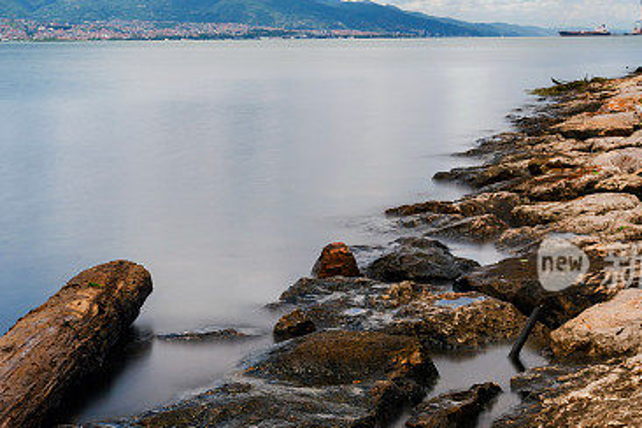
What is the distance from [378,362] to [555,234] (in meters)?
8.25

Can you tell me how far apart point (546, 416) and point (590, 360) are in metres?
2.64

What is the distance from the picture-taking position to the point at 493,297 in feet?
47.9

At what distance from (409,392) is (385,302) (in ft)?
11.3

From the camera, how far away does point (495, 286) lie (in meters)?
14.8

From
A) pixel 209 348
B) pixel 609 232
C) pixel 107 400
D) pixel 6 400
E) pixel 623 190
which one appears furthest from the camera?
pixel 623 190

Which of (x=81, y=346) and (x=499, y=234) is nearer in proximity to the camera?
(x=81, y=346)

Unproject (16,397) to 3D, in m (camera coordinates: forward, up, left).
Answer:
(9.48, -2.29, 3.79)

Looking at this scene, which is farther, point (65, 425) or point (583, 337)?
point (583, 337)

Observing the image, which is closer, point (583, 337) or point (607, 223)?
point (583, 337)

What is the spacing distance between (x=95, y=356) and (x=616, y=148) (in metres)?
21.4

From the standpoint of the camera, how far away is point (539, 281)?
14.5 m

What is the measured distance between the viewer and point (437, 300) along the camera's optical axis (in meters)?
14.3

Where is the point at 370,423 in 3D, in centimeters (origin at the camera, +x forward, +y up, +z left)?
(1015, -267, -62)

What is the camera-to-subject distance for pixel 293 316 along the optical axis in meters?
13.5

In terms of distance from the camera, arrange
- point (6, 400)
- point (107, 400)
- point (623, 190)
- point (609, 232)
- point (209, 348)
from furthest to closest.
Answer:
point (623, 190) → point (609, 232) → point (209, 348) → point (107, 400) → point (6, 400)

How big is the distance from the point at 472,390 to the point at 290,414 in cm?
258

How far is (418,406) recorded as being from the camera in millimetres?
10892

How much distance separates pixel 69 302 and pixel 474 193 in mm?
17333

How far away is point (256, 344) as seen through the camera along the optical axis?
13.3 m

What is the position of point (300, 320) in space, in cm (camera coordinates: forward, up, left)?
(1332, -179, 36)

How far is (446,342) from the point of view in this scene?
12988 millimetres

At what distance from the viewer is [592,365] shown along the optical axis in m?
10.9
